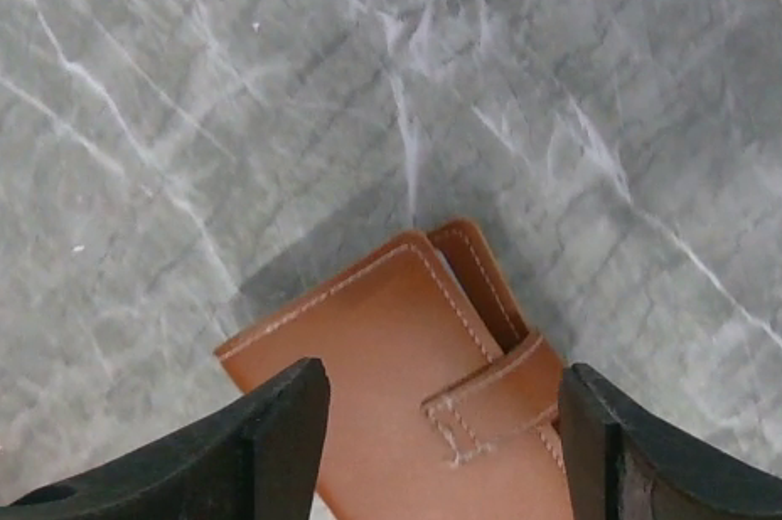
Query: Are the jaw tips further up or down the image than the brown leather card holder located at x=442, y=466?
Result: up
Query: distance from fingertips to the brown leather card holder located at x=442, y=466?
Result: 1.8 inches
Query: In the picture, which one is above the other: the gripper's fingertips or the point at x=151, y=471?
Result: the gripper's fingertips
